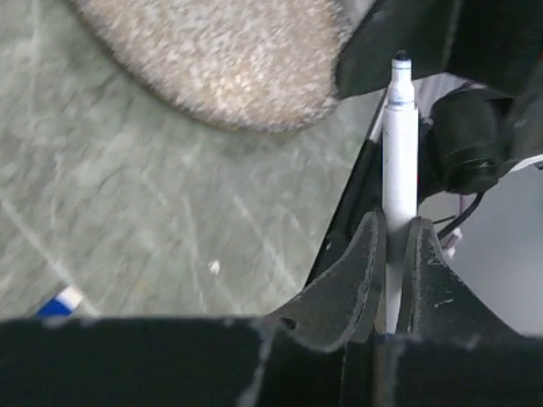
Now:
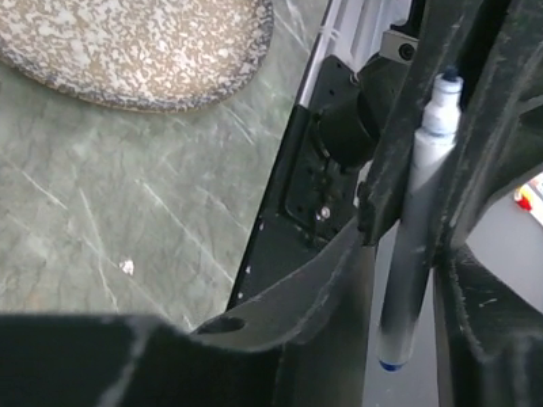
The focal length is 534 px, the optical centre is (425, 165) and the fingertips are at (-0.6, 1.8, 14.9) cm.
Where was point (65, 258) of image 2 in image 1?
[166, 252]
